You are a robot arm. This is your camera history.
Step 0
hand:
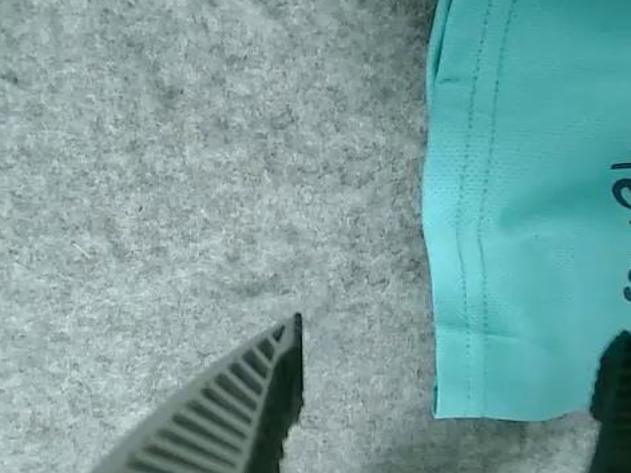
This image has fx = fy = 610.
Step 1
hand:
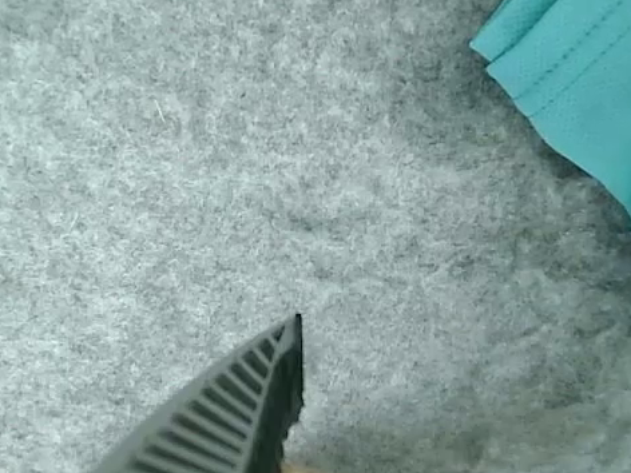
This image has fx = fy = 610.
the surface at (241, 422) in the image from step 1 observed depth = 97 millimeters
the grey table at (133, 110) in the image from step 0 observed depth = 162 millimeters
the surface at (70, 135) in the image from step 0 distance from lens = 165 millimeters
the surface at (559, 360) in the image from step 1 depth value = 200 millimeters
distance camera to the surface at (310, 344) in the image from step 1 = 192 millimeters
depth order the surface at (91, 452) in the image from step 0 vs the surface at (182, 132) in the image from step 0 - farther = the surface at (91, 452) in the image from step 0
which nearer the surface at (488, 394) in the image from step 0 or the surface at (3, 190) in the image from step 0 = the surface at (3, 190) in the image from step 0
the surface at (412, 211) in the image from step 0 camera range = 176 millimeters
